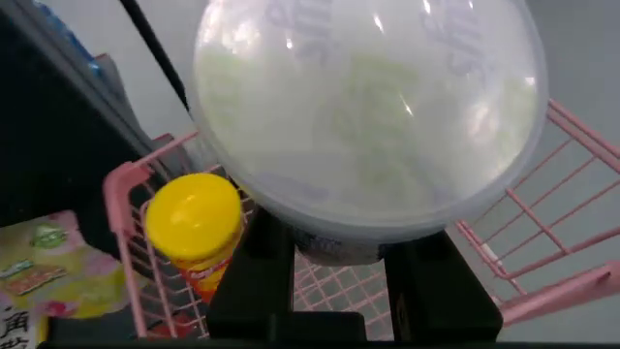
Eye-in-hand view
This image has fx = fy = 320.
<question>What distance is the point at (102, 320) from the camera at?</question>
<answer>Approximately 0.493 m</answer>
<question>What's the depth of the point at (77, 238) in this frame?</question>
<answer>Approximately 0.378 m</answer>
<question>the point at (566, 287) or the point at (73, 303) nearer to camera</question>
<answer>The point at (566, 287)</answer>
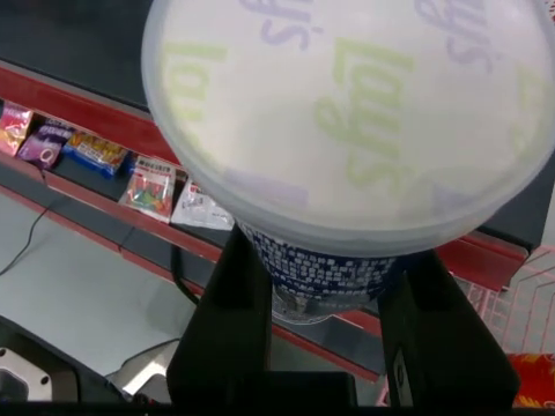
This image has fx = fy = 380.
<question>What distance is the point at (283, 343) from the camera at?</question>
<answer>Approximately 1.154 m</answer>
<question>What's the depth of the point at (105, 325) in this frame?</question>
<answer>Approximately 1.227 m</answer>
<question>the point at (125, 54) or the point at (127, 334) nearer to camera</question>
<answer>The point at (125, 54)</answer>
